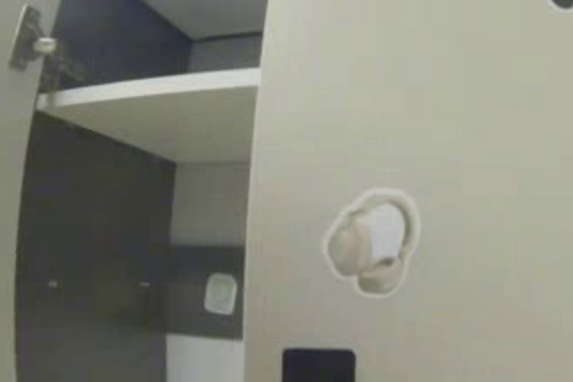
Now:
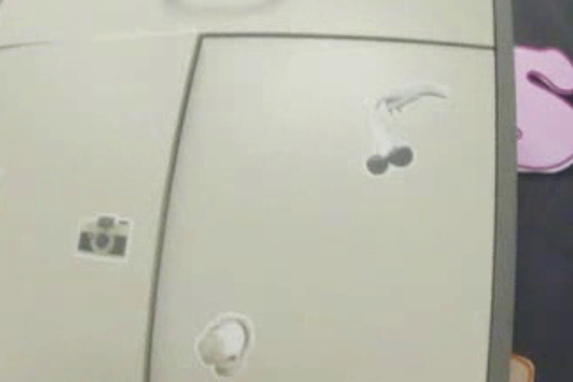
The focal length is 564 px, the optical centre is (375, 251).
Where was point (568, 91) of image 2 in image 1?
out of view
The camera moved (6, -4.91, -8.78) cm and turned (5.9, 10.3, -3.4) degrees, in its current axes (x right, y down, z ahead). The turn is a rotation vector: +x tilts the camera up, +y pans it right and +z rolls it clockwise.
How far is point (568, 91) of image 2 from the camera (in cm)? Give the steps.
Match in image 1: out of view, so can't triangulate
Estimated depth ≈ 82.8 cm
